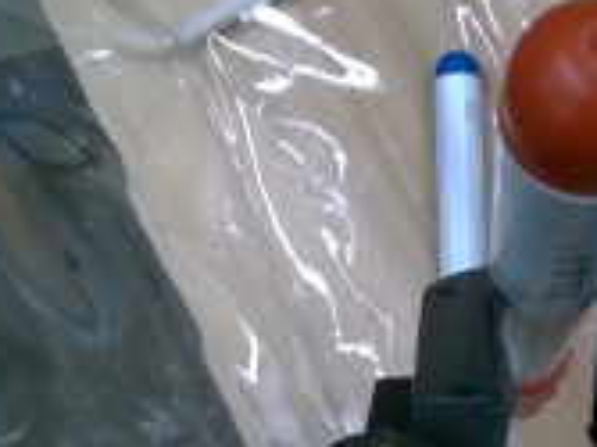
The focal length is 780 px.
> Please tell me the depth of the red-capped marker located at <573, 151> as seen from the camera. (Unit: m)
0.064 meters.
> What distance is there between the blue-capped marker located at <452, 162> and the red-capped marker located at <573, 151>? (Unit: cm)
18.5 centimeters.
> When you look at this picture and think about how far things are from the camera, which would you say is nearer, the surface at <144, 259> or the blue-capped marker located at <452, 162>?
The blue-capped marker located at <452, 162>.
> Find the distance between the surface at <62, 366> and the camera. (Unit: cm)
30.2 centimeters.
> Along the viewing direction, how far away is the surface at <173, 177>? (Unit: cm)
28.7 centimeters.
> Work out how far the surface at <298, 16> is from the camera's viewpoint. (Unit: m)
0.284 meters.
